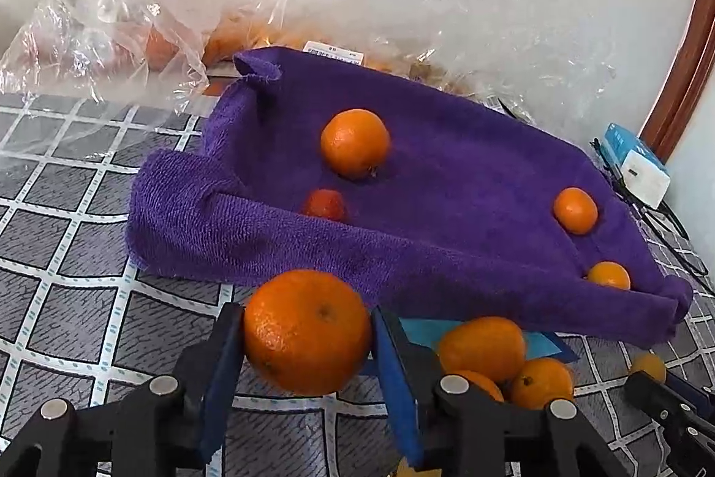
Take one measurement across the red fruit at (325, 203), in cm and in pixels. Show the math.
Actual size ≈ 1.9 cm
Endpoints: (306, 199), (345, 207)
Size in the image = √((345 - 306)² + (207 - 199)²) = 40 px
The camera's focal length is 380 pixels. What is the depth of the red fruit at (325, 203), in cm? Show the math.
Depth = focal length × actual size / size in the image = 380 × 1.9 / 40 = 18.1 cm
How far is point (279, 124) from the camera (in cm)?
25.0
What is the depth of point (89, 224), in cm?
16.5
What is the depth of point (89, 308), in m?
0.131
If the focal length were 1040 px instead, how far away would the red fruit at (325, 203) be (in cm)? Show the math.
Depth = focal length × actual size / size in the image = 1040 × 1.9 / 40 = 49.4 cm
